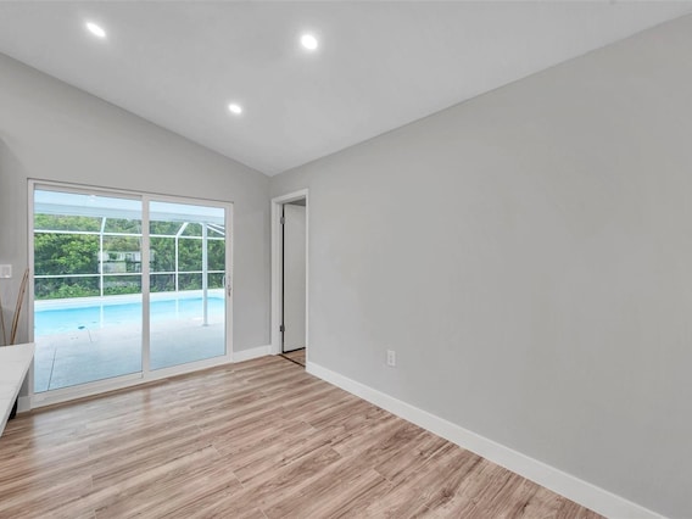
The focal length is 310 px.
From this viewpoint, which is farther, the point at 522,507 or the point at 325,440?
the point at 325,440

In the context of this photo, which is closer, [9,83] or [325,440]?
[325,440]

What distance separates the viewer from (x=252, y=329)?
4120 millimetres

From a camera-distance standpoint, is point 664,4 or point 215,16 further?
point 215,16

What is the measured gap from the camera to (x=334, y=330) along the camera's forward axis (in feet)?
10.8

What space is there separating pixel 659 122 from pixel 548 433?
5.66 ft

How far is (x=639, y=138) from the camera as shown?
145 cm

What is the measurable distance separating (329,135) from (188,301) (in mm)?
2611

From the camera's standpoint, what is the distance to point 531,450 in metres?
1.83

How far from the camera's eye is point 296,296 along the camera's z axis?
4395 mm

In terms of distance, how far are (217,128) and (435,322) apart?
2.87 m

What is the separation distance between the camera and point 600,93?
1.57 metres

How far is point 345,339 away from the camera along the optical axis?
3.17 meters

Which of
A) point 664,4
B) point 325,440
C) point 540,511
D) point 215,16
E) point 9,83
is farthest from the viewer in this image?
point 9,83

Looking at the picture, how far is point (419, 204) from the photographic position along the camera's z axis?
96.8 inches

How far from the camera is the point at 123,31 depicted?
2.22 m

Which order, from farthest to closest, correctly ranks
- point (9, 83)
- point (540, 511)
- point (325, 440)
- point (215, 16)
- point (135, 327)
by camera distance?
point (135, 327) > point (9, 83) > point (325, 440) > point (215, 16) > point (540, 511)

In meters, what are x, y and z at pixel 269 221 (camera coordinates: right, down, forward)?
(-1.01, -0.52, 4.24)

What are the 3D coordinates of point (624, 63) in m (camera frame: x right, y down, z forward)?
(1.40, -0.98, 1.49)

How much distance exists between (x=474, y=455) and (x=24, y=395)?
370 centimetres

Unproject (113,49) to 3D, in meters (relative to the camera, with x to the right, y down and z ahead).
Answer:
(-1.72, -1.57, 2.41)

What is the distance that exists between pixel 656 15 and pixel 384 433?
9.43 ft

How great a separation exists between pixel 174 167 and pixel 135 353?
2084mm
